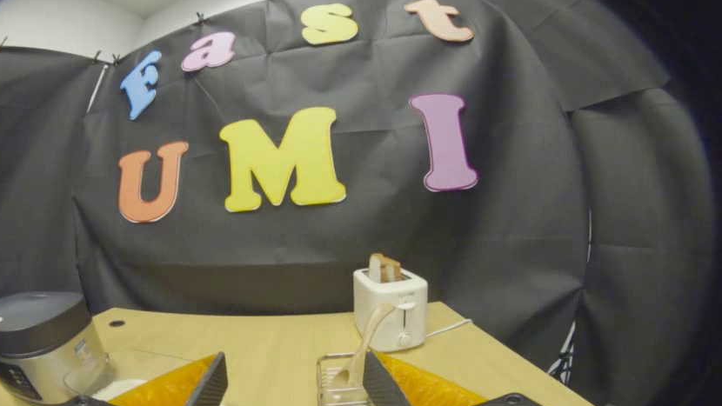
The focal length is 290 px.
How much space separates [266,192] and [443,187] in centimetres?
47.4

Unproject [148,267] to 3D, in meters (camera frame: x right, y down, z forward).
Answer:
(-0.693, 0.218, 0.734)

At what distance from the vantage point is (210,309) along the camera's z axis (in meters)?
0.743

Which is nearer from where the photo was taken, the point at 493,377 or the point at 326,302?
the point at 493,377

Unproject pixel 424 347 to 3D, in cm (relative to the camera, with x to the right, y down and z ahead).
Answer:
(14.9, 32.3, 51.7)

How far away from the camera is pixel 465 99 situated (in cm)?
74.4

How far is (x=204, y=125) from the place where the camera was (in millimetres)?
812

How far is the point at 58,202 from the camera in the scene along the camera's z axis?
2.115ft

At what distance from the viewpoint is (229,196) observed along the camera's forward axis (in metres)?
0.771

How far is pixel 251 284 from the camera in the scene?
0.740 metres

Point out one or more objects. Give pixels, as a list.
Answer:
- wooden spoon (365, 340)

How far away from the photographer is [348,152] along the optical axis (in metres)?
0.760

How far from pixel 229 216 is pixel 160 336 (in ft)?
1.430

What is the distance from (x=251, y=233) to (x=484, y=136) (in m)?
0.725

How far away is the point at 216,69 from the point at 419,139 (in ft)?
2.436

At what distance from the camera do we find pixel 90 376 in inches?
7.48

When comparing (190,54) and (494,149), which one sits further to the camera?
(190,54)
